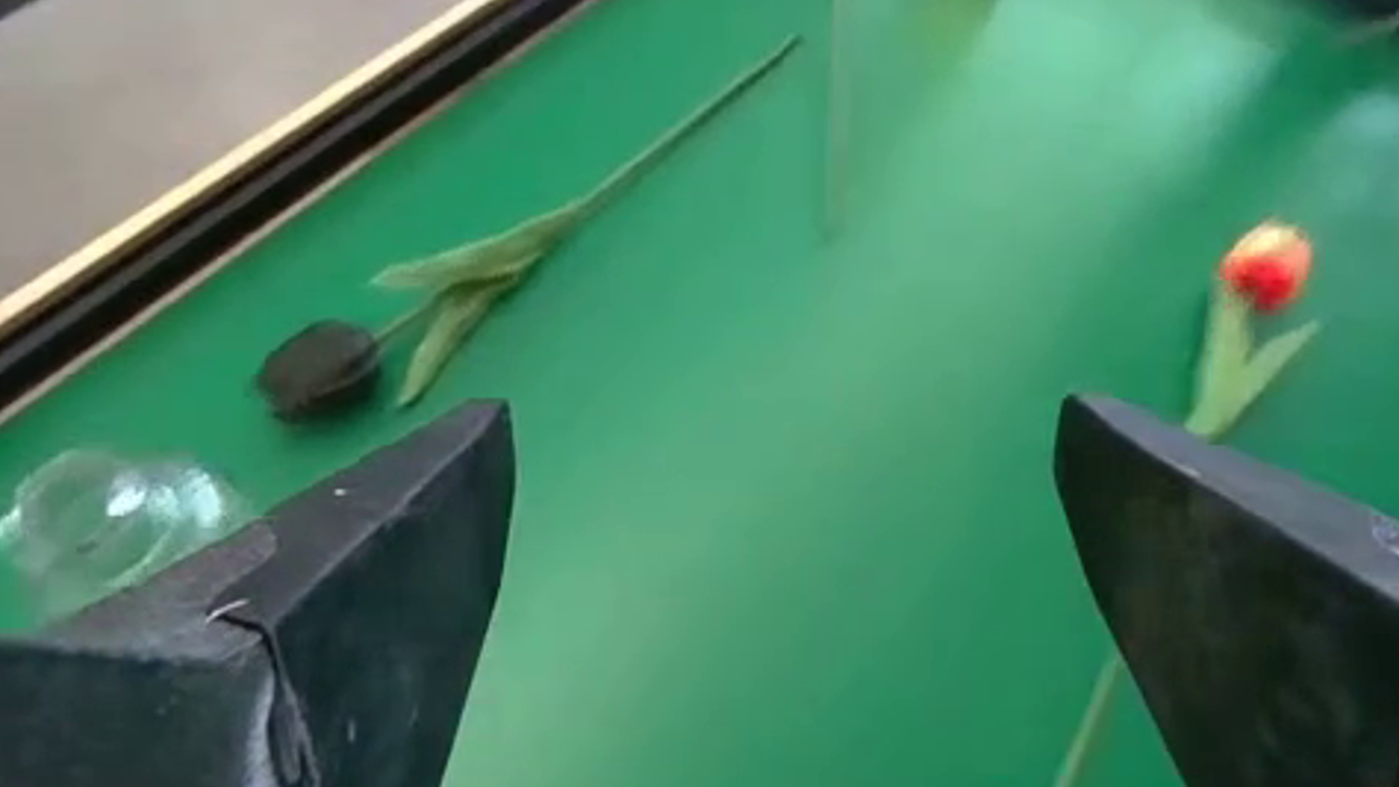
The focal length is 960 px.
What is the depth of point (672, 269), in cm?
44.8
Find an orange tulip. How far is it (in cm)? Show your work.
Location: (1267, 257)
Edges: (1243, 294), (1303, 233)
Apparent span = √((1303 − 1243)² + (294 − 233)²) = 86 px
True span ≈ 4.2 cm
Distance = focal length × true span ÷ apparent span = 960 × 4.2 ÷ 86 = 46.9 cm
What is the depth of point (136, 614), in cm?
6.1
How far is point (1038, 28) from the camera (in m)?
0.570
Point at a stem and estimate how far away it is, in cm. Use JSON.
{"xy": [1091, 723], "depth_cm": 35.3}
